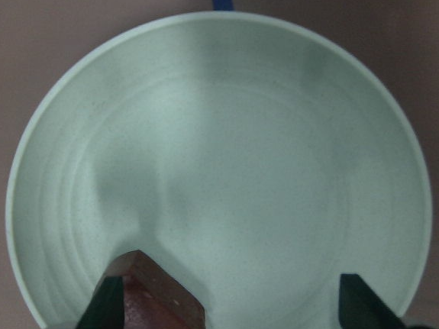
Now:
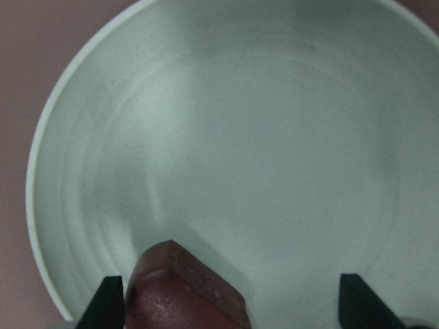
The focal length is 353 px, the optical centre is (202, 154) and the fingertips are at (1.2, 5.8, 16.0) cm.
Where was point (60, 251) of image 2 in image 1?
[35, 255]
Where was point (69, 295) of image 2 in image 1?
[41, 296]
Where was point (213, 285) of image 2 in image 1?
[174, 294]
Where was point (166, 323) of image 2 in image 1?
[126, 326]
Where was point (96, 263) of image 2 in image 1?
[68, 268]
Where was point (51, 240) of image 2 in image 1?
[27, 245]
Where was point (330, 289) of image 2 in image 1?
[285, 303]
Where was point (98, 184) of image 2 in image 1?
[74, 194]
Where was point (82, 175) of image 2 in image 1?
[61, 185]
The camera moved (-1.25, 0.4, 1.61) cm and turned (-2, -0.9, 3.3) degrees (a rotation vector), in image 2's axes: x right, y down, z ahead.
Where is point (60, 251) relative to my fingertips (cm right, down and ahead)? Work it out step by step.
Match in image 1: (35, 255)
Lens distortion: small, but the point shifts too little to triangulate reliably
Estimated depth ≈ 16.2 cm
Right of the camera = (x - centre x) · depth / focal length = (60 - 202) · 16.2 / 353 = -6.5 cm
Down from the camera = (y - centre y) · depth / focal length = (251 - 154) · 16.2 / 353 = 4.5 cm
From the fingertips = (right, down, depth) - fingertips = (-6.5, 4.5, 16.2) - (1.2, 5.8, 16.0) = (-7.7, -1.3, 0.2) cm
Between the fingers? no
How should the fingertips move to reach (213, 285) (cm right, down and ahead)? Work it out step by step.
Match in image 1: (174, 294)
Lens distortion: small
Without the rotation = (174, 294) rotated by (2, 0.9, -3.3) degrees = (188, 281)
Parallax in x = 188 - 213 = -25 px
Pixels from centre = 188 - 202 = -14 px
Depth = (focal length · move right - pixels from centre · move ahead) / parallax = (353 · (-1.25) - (-14) · 1.61) / (-25) = (-441.25 - (-22.54)) / (-25) = -418.71 / (-25) = 16.7 cm
Right of the camera = (x - centre x) · depth / focal length = (213 - 202) · 16.7 / 353 = 0.5 cm
Down from the camera = (y - centre y) · depth / focal length = (285 - 154) · 16.7 / 353 = 6.2 cm
From the fingertips = (right, down, depth) - fingertips = (0.5, 6.2, 16.7) - (1.2, 5.8, 16.0) = (-0.7, 0.4, 0.7) cm
Between the fingers? maybe
